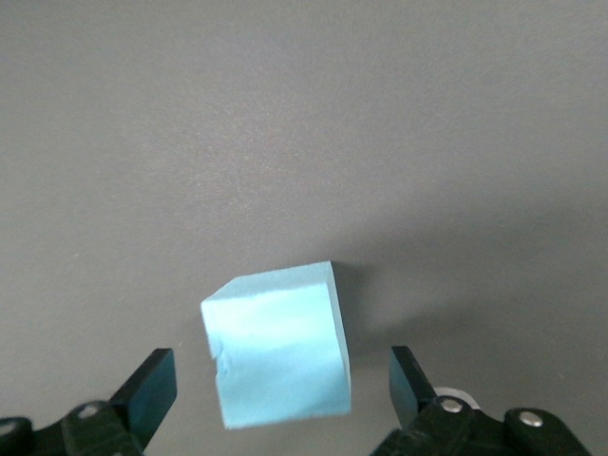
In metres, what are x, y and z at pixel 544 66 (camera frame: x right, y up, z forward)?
(0.129, 0.090, 0.198)

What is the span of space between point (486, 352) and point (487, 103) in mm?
141

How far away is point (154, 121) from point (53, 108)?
0.065 m

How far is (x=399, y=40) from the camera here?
204 mm

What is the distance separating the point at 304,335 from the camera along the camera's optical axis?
0.502 ft

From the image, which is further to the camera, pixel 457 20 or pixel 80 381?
pixel 80 381

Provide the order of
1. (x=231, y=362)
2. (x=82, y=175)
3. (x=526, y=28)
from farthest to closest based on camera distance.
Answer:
1. (x=82, y=175)
2. (x=526, y=28)
3. (x=231, y=362)

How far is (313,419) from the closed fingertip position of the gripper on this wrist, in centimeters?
7.8

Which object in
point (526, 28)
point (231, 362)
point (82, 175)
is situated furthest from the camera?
point (82, 175)

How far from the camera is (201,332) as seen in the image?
22.4 cm

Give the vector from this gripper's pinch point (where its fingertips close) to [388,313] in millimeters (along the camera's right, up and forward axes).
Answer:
(57, 15, 49)

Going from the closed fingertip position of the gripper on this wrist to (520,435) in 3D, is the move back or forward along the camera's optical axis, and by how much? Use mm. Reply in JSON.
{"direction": "back", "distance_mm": 73}

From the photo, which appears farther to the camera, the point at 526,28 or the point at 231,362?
the point at 526,28

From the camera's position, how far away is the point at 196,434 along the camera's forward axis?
22.8 cm

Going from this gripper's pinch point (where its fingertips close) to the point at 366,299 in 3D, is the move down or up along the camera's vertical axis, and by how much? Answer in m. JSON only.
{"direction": "up", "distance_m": 0.023}

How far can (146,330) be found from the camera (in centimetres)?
22.7

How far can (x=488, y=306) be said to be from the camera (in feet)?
0.684

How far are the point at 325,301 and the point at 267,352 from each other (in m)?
0.033

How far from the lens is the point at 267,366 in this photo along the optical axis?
0.154 meters

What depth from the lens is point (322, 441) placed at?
22.2cm

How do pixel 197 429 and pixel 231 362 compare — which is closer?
pixel 231 362

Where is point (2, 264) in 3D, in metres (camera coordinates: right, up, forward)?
(-0.194, -0.021, 0.232)

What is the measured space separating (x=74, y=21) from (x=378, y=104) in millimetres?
188

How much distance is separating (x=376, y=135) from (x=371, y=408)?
16.0cm

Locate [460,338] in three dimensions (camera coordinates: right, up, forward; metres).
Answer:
(0.088, -0.061, 0.211)

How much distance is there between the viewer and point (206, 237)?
22.0 cm

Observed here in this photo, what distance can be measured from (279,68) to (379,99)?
0.060 meters
